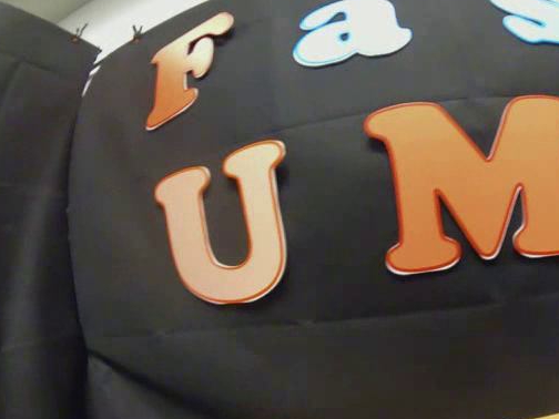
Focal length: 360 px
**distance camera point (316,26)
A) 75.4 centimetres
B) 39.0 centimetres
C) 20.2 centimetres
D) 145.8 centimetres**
A

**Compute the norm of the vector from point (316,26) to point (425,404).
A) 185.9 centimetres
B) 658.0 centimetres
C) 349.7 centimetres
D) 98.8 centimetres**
D

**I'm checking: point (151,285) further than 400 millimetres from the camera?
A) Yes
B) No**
A

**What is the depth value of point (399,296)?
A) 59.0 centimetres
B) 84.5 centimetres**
A

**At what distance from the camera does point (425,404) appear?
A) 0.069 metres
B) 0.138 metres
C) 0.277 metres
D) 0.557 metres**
D

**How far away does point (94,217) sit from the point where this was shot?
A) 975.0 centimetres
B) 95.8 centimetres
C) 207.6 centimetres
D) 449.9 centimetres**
B

